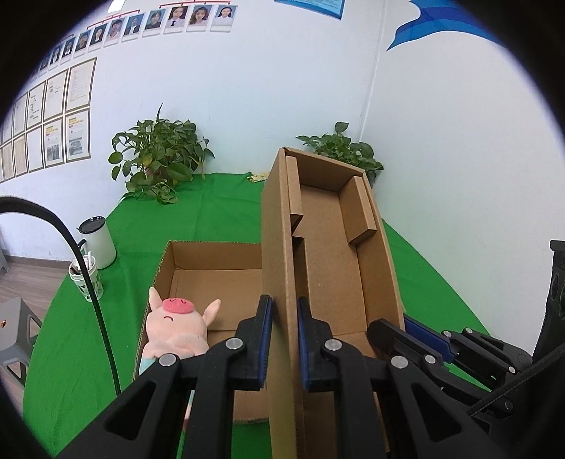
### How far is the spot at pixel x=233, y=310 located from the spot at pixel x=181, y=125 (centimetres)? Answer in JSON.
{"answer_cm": 96.4}

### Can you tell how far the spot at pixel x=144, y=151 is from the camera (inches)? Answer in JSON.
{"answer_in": 28.6}

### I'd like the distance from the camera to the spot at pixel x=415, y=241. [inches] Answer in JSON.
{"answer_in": 31.7}

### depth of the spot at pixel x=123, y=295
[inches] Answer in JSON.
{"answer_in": 13.9}

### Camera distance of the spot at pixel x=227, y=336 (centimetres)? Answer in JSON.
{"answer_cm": 34.0}

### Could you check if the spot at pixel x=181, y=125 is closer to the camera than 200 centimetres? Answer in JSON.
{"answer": true}

